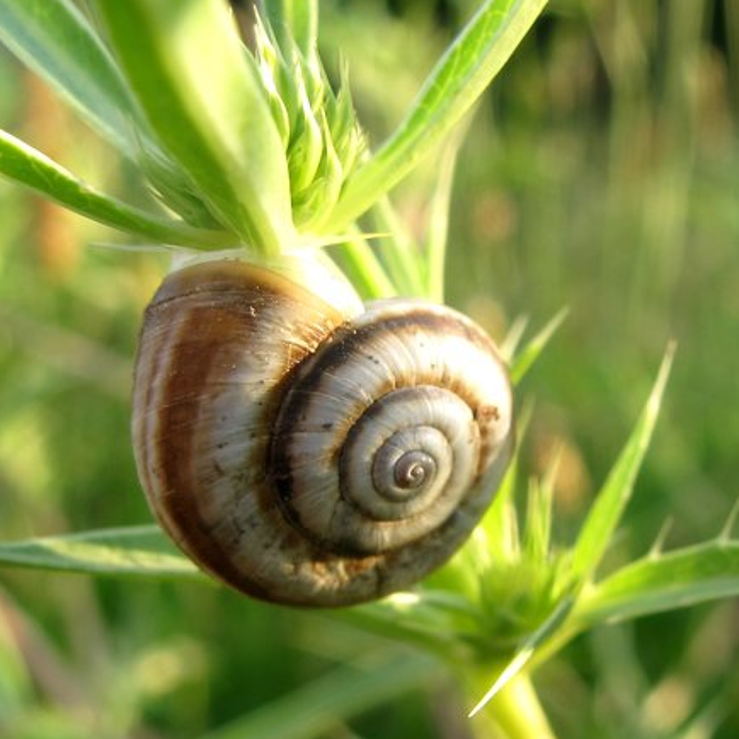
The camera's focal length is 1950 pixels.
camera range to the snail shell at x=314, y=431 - 8.2 centimeters.
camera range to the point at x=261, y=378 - 8.0 centimeters.
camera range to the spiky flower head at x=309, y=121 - 7.9 centimeters.
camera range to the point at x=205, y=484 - 8.0 centimeters.
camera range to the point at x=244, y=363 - 8.0 centimeters.
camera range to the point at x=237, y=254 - 8.1 centimeters.
